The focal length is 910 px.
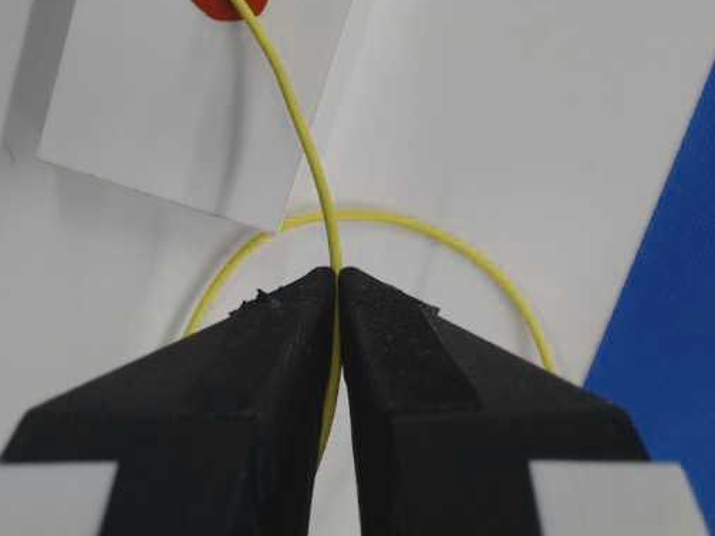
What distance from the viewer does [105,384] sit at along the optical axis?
8.4 cm

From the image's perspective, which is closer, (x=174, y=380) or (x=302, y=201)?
(x=174, y=380)

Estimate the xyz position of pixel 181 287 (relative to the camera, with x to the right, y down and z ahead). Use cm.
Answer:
(-4.4, 0.5, 22.2)

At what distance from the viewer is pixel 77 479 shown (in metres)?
0.068

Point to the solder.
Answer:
(306, 140)

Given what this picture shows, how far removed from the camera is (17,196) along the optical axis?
211 mm

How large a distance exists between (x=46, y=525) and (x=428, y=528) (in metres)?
0.027

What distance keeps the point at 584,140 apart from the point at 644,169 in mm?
18

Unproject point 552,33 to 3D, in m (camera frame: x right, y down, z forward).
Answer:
(0.046, -0.056, 0.216)

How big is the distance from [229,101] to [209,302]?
0.053 meters

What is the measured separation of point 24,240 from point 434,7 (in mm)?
112

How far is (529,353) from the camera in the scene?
0.779 feet

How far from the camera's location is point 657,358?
24.4cm

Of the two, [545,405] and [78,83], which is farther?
[78,83]

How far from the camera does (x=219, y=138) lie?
0.193 meters

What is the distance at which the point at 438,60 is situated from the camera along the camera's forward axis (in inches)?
8.47

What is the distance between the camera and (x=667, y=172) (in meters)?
0.229

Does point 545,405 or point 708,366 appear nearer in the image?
point 545,405
